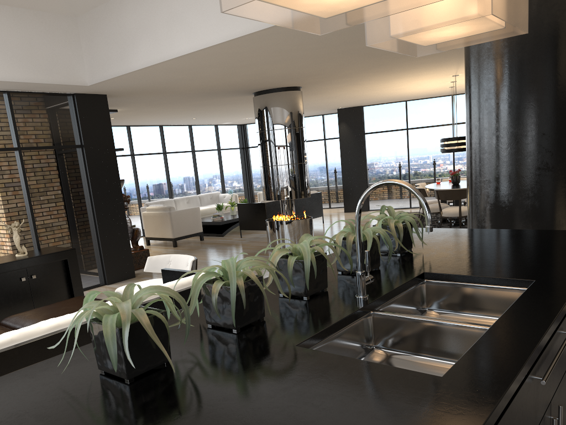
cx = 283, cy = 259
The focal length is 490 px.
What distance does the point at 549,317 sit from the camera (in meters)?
1.40

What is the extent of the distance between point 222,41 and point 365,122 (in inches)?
339

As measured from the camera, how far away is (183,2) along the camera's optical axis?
4914mm

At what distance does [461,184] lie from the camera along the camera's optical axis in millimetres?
9717

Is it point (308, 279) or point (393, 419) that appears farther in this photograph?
point (308, 279)

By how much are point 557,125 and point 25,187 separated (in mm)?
6009

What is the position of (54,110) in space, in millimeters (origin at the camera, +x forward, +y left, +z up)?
(6607, 3087, 2014)

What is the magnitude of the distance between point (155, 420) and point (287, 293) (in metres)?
0.90

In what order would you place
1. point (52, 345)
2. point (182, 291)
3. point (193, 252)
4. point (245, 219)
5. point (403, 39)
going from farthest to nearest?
point (245, 219)
point (193, 252)
point (182, 291)
point (52, 345)
point (403, 39)

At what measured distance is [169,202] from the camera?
12.6m

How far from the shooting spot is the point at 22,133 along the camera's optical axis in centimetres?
630

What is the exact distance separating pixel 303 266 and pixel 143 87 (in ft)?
19.4

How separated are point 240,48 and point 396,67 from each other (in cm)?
301

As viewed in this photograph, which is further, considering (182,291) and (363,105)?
(363,105)

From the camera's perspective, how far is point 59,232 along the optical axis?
675cm

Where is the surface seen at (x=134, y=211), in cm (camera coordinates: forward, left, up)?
(1221, 371, 120)

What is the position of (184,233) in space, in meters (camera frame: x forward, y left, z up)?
(10.32, 2.09, 0.55)

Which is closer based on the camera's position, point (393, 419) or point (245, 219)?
point (393, 419)

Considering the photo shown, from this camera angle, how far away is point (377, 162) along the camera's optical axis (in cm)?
1289

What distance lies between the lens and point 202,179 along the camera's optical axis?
1387 cm

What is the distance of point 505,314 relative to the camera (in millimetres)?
1455

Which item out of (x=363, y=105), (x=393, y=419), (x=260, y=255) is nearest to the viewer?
(x=393, y=419)

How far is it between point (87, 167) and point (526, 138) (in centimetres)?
566
